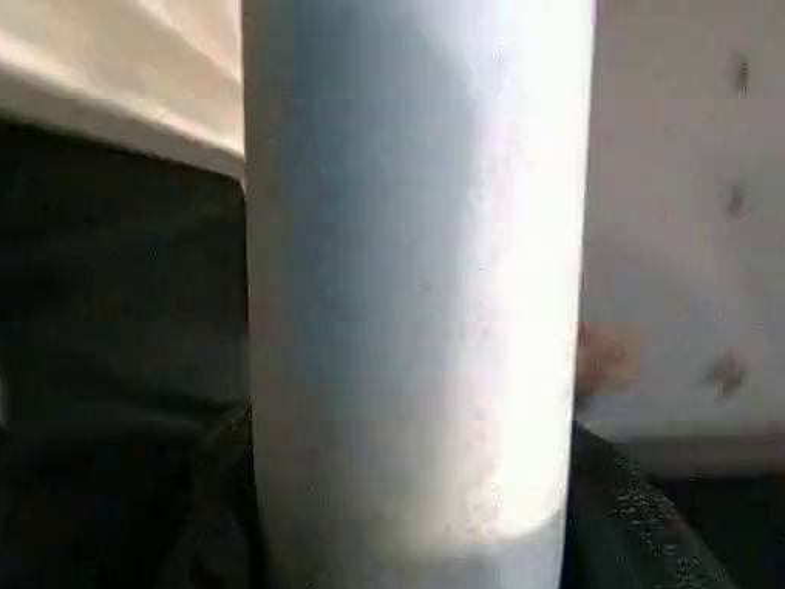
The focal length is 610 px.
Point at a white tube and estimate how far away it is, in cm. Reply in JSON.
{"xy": [416, 127], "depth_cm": 5.9}
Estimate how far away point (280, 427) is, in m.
0.07
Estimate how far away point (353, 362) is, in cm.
6.6
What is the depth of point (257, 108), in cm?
6.8
